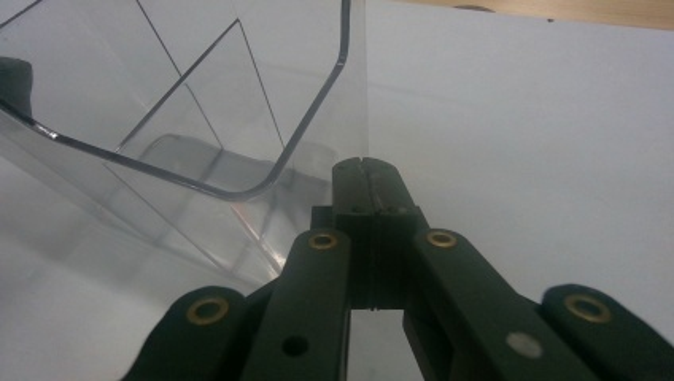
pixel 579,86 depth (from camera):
190 mm
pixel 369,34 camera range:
233 mm
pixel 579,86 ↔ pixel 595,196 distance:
73 mm
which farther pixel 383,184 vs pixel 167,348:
pixel 383,184
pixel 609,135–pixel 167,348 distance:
207 mm
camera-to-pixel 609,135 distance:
171 mm
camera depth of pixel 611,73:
194 mm
